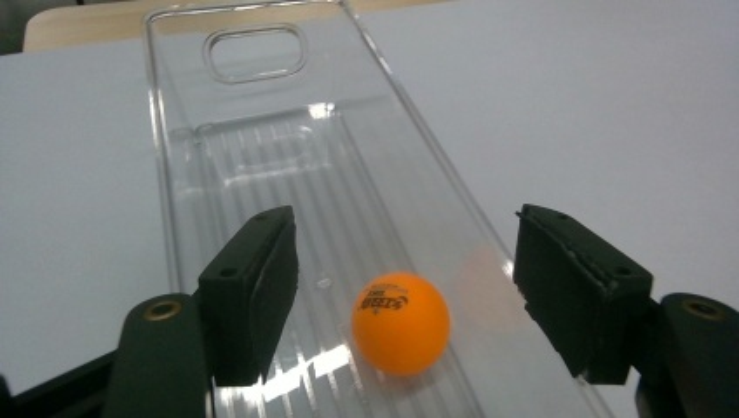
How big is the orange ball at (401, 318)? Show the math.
Physical span ≈ 4.2 cm
Edges: (401, 272), (401, 377)
Apparent span = 377 - 272 = 105 px
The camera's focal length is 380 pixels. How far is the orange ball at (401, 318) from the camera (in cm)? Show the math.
Distance from the camera = focal length · physical span / apparent span = 380 · 4.2 / 105 = 15.2 cm
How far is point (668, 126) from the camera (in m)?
0.283
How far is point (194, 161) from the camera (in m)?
0.223
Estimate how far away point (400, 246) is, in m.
0.205
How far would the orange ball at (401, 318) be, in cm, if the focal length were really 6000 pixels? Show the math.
Distance from the camera = focal length · physical span / apparent span = 6000 · 4.2 / 105 = 240.0 cm
